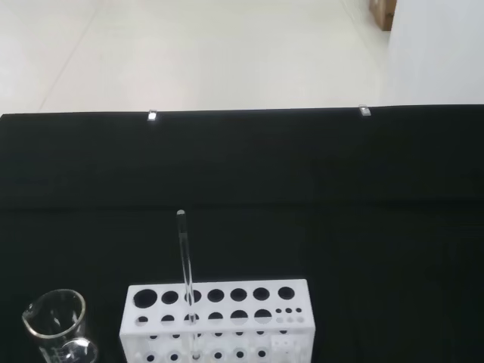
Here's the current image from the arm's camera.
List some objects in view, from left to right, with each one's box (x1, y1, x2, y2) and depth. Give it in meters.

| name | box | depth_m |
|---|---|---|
| glass beaker | [22, 289, 98, 363] | 0.581 |
| white test tube rack | [119, 280, 315, 363] | 0.547 |

